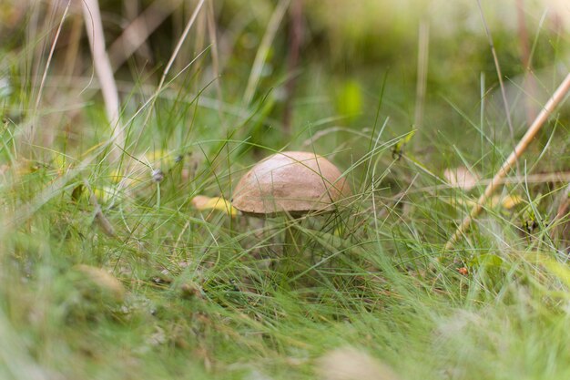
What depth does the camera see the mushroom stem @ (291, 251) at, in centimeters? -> Roughly 56.8 cm from the viewpoint.
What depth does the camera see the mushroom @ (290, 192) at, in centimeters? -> Roughly 56.4 cm from the viewpoint.
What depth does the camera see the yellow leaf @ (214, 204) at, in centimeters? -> Roughly 60.1 cm from the viewpoint.
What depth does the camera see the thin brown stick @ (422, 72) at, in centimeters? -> Roughly 82.2 cm from the viewpoint.
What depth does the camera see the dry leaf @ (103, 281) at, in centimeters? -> Roughly 47.3 cm from the viewpoint.
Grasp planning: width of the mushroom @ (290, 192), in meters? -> 0.074 m or so.
